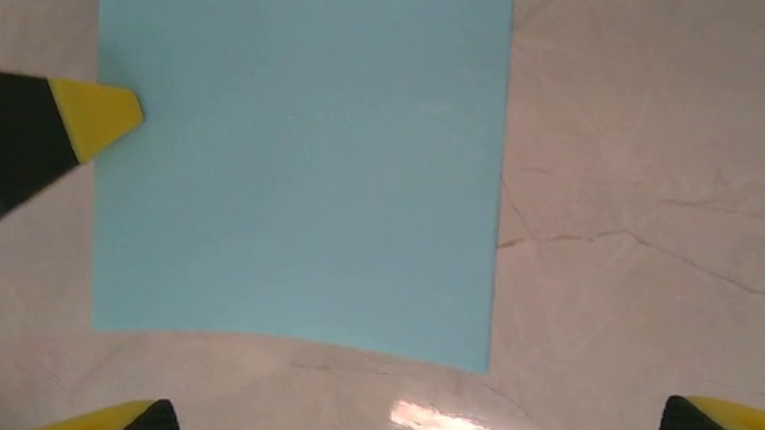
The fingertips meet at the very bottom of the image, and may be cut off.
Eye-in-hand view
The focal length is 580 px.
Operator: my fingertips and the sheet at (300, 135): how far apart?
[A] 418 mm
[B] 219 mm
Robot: B
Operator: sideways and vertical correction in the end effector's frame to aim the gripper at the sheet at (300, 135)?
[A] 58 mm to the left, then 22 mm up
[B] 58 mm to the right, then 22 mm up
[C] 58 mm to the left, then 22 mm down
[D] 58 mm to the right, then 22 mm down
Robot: C
